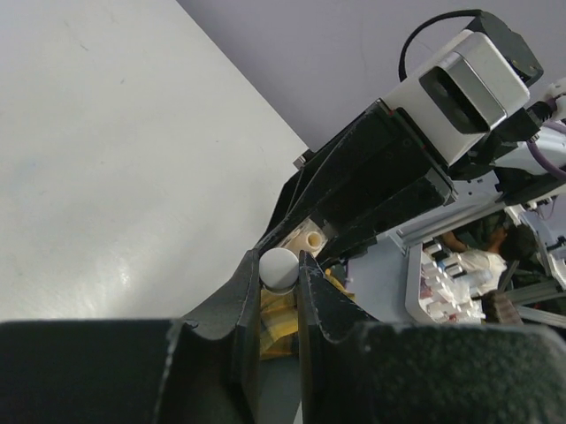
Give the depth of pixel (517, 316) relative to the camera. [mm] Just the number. 1605
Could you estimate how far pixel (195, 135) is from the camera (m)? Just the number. 0.588
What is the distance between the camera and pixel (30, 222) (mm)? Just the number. 369
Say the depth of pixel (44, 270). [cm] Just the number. 35.9
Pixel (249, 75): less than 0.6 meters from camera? no
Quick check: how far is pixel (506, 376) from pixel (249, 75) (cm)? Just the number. 85.3
